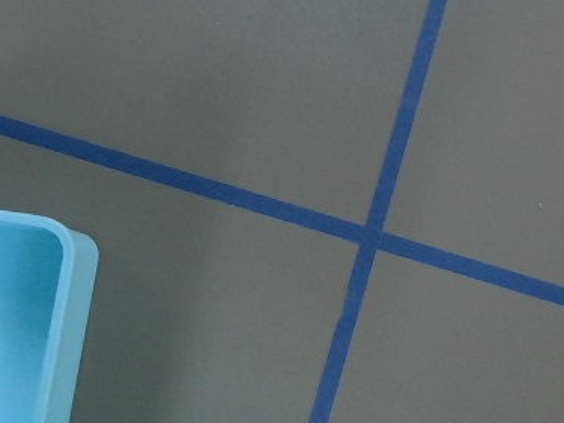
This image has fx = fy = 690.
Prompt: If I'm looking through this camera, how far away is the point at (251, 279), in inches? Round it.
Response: 15in

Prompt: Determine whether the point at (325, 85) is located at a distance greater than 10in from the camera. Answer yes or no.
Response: Yes

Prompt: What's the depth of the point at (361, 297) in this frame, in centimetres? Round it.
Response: 39cm

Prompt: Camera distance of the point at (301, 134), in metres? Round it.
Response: 0.39m

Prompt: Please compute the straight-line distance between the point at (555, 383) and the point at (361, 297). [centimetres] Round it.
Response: 12cm

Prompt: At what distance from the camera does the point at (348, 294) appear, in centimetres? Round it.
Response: 39cm

